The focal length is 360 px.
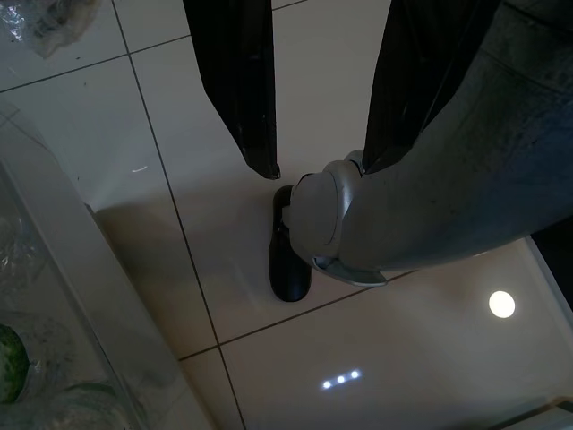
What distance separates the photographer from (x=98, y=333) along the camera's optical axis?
175 millimetres

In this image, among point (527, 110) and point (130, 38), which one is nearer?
point (527, 110)

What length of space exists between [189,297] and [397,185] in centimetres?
48.9

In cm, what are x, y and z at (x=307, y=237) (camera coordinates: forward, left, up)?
(31.2, -1.9, -1.4)

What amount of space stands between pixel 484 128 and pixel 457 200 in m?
0.031

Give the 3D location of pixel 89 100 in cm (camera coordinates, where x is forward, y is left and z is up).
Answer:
(61.5, 33.9, 20.9)

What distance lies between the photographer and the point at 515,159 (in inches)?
4.53

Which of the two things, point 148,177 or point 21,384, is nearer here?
point 21,384

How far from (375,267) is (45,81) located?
0.666 meters

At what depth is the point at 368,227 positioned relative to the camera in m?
0.211

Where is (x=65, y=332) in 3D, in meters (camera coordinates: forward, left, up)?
(0.239, 0.148, -0.075)

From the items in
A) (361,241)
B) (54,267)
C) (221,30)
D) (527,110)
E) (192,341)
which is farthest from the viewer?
(192,341)

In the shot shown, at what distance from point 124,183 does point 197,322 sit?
10.43 inches

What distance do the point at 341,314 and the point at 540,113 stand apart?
53.8cm

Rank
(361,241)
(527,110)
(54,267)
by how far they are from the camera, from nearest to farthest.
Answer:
(527,110) → (54,267) → (361,241)

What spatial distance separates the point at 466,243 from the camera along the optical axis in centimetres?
15.5

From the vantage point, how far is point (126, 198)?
0.602 metres

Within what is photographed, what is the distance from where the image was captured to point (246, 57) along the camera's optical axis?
0.069 meters

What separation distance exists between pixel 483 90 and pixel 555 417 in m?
0.629

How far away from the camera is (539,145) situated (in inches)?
4.26

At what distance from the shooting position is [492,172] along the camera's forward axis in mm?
123

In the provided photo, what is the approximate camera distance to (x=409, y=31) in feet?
0.233

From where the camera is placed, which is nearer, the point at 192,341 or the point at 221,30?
the point at 221,30
